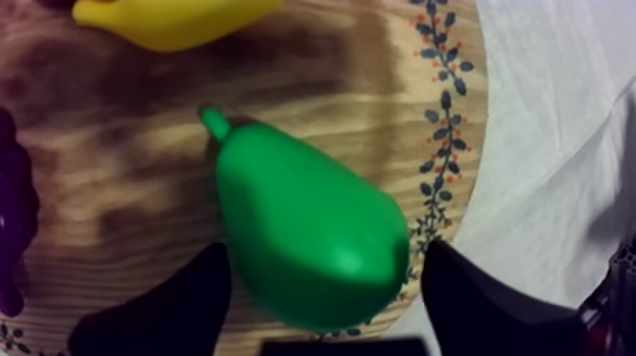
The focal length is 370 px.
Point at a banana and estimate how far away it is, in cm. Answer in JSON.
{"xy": [170, 19], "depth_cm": 10.8}
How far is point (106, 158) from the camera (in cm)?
14.1
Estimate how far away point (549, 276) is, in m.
0.238
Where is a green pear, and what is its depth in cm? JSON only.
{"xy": [312, 237], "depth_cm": 11.1}
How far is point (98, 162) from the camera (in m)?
0.141
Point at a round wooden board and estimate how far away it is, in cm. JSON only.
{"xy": [113, 189], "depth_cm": 14.5}
